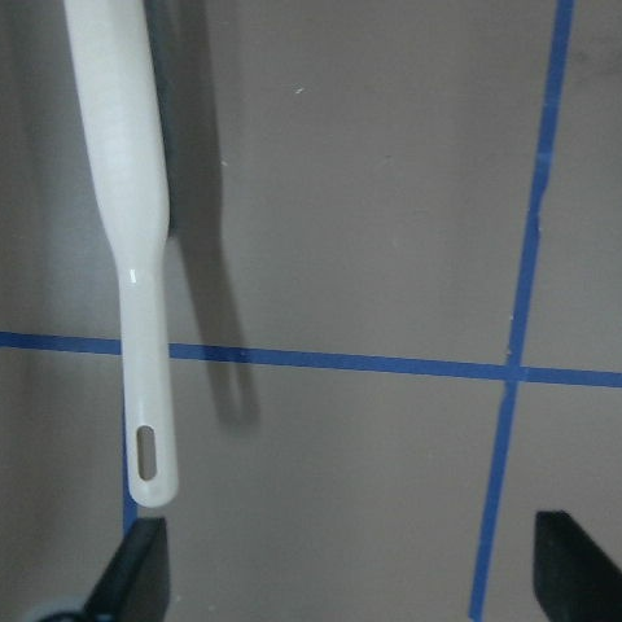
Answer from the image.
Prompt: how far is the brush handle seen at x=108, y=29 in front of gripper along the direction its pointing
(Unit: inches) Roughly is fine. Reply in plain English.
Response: Looking down the gripper's axis, the fingertips are behind the brush handle seen at x=108, y=29 by 6 in.

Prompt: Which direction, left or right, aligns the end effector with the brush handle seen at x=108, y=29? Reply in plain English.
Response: In the photo, the brush handle seen at x=108, y=29 is found to the left of the gripper.

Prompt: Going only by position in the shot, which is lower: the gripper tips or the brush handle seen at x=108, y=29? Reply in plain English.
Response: The gripper tips are lower in the shot.

